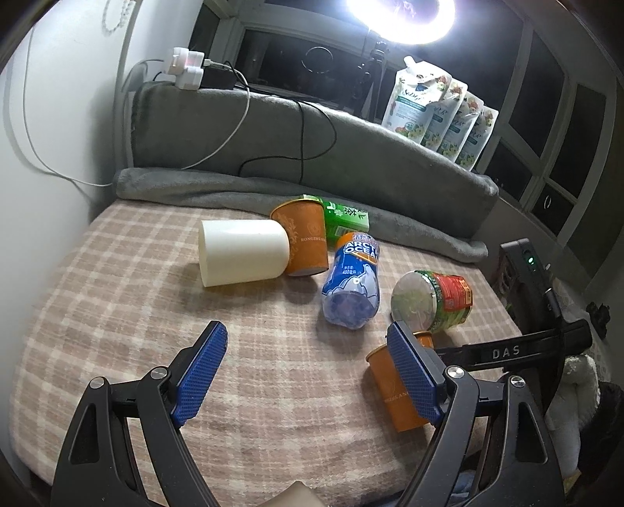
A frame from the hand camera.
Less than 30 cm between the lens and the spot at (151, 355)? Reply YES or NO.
YES.
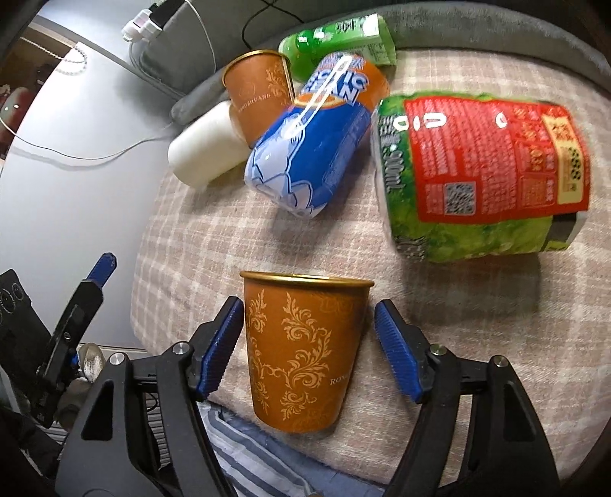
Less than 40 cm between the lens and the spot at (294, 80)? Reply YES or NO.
YES.
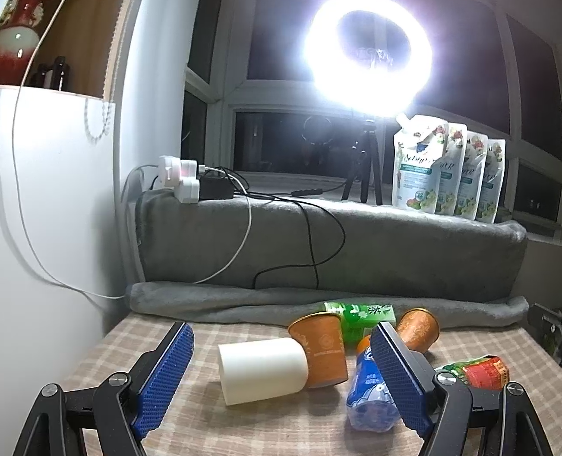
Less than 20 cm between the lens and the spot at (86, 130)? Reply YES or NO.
NO.
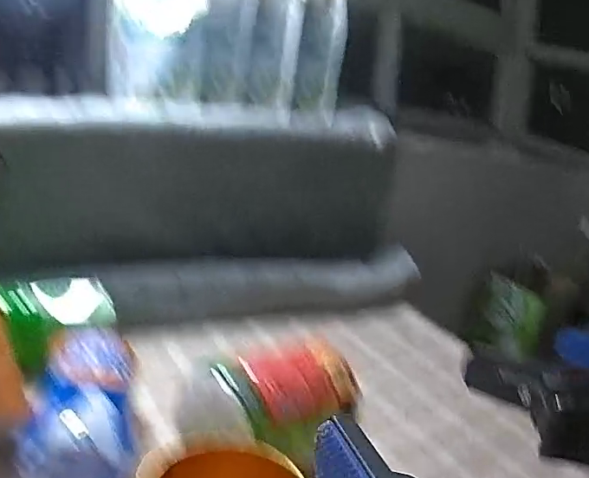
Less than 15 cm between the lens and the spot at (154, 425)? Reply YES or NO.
NO.
